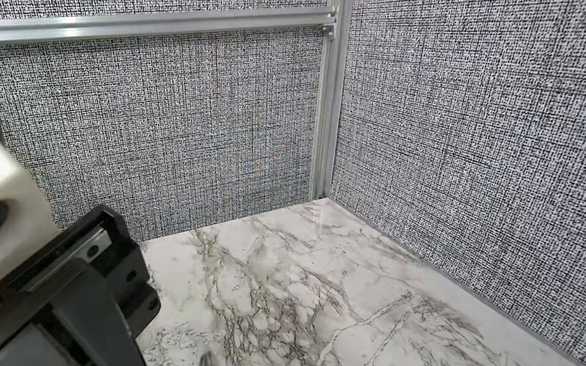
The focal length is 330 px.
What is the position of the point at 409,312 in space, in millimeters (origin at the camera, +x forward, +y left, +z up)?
(552, -170, -188)

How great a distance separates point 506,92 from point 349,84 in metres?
0.323

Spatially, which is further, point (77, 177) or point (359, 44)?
point (359, 44)

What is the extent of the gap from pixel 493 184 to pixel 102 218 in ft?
1.996

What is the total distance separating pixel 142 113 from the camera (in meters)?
0.642

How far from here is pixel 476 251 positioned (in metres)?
0.640

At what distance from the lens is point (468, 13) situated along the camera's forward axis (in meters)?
0.598

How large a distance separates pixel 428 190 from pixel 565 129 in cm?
21.4

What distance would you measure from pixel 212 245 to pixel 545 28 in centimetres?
58.2

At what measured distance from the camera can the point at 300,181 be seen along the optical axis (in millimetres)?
920

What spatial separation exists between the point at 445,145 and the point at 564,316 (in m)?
0.283

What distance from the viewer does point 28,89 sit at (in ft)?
1.703

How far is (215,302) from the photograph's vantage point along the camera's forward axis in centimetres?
52.3

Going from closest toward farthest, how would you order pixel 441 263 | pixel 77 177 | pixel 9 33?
pixel 9 33 < pixel 77 177 < pixel 441 263

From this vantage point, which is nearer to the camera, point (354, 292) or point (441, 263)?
point (354, 292)

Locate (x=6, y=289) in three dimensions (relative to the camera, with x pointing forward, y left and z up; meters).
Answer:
(0.106, 0.109, -0.038)

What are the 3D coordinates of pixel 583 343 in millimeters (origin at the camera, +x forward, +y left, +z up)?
(533, -377, -206)

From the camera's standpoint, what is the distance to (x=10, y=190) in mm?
71

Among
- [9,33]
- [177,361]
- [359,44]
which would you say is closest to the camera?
[177,361]

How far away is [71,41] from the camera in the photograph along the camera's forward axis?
21.14 inches

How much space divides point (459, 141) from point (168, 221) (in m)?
0.593

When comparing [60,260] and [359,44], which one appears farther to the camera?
[359,44]

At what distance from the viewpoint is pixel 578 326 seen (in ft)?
1.758
